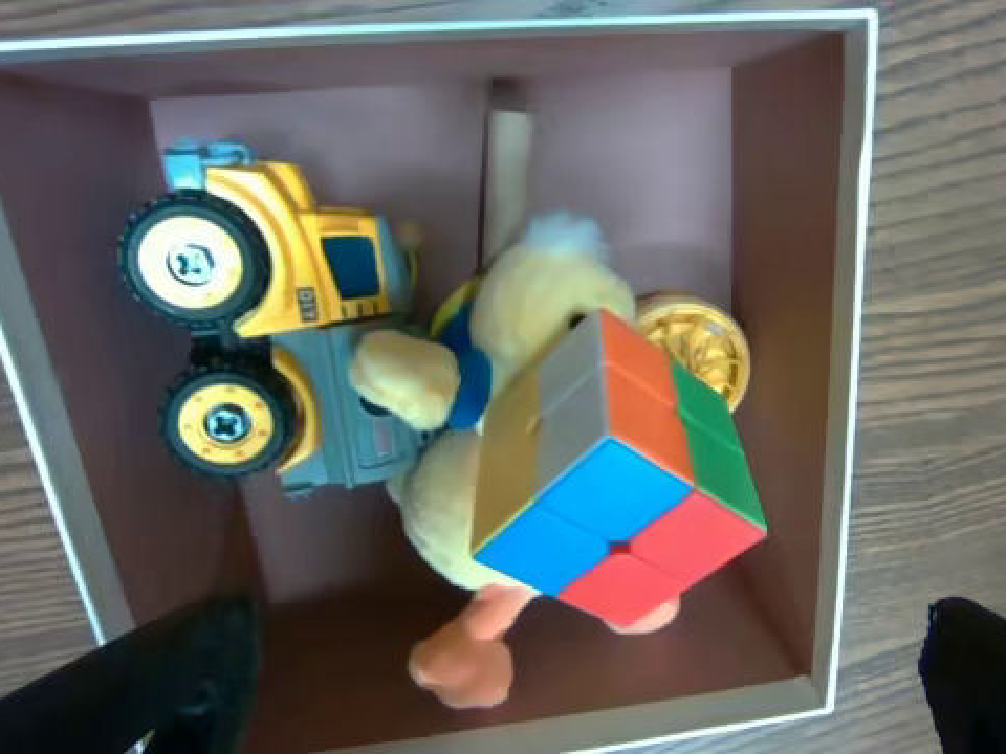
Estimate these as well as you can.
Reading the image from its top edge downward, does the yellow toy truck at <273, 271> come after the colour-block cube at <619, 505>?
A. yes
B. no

B.

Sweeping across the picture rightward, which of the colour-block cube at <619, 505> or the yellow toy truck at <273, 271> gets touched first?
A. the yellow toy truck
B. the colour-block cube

A.

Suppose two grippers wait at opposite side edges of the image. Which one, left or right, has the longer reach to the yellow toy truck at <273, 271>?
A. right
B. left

A.

